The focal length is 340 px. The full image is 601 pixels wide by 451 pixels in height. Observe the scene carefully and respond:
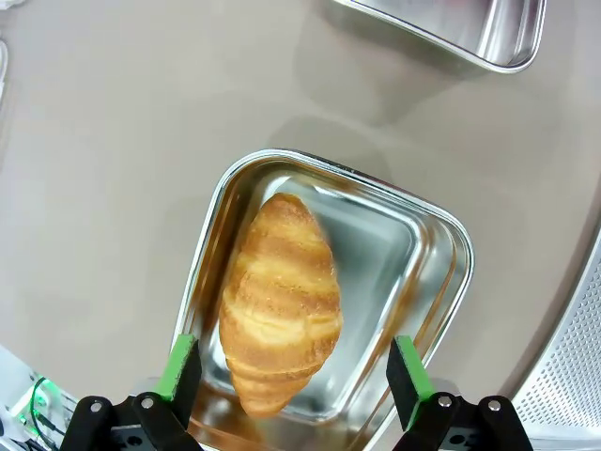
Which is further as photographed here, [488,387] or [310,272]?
[488,387]

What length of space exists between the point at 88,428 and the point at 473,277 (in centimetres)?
22.3

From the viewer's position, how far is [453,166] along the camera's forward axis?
0.626 feet

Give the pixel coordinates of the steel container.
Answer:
(441, 243)

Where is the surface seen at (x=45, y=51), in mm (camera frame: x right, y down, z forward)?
(-198, -140, 182)

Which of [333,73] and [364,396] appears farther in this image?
[364,396]

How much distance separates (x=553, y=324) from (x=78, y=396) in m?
0.435

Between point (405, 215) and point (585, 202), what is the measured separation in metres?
0.150

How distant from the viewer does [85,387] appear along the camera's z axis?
253mm

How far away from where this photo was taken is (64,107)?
193 mm

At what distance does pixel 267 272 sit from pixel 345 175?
64mm

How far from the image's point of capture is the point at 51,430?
36.3 centimetres

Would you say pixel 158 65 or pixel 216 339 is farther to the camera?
pixel 216 339

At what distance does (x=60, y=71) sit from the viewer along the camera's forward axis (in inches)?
7.33

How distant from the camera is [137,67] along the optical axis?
185 millimetres

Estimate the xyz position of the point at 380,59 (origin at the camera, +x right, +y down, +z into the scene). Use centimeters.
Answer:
(4.6, -10.1, 17.8)

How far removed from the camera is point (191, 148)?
19.7 centimetres

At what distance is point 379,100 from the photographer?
18.4 cm

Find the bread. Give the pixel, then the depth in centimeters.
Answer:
[281, 301], 16.9 centimeters
